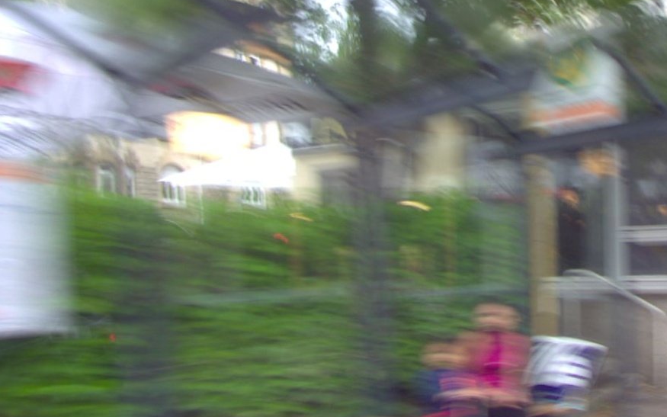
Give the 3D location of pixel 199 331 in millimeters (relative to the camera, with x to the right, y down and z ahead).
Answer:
(-785, 713, 4632)

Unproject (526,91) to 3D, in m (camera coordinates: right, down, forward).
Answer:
(0.99, -0.57, 3.82)

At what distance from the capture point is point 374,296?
5.03 metres

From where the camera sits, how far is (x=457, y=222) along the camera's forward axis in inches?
227

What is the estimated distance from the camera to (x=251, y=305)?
4841 millimetres

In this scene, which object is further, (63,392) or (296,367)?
(296,367)

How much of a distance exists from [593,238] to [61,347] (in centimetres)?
697

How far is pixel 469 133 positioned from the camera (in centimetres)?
1021

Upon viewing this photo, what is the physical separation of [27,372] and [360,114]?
246 centimetres

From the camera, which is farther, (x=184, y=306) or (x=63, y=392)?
(x=184, y=306)

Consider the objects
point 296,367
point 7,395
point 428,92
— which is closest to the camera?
point 7,395

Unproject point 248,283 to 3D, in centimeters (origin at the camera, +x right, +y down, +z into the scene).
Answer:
(-52, 46, 481)

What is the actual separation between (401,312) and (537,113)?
203 centimetres

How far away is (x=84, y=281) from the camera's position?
4289mm

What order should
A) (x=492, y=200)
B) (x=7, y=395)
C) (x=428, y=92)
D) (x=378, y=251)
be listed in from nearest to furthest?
1. (x=7, y=395)
2. (x=428, y=92)
3. (x=378, y=251)
4. (x=492, y=200)

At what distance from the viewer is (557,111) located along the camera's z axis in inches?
235

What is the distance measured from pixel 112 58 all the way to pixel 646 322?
6781 mm

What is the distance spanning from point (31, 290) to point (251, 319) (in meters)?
1.22

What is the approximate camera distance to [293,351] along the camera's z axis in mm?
4809

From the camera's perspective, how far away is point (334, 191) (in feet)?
17.4

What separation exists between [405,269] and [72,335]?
84.5 inches

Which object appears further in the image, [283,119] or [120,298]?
[283,119]

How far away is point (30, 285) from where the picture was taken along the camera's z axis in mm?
4020
